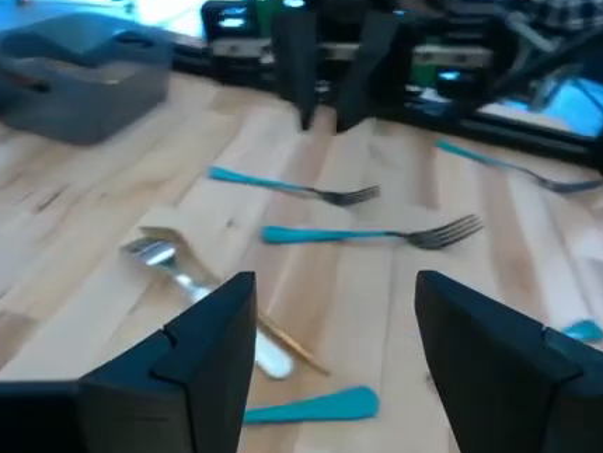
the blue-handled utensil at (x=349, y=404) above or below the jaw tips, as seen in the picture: below
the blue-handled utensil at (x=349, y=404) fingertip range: 0.193 meters
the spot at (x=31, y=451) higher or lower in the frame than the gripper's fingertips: lower
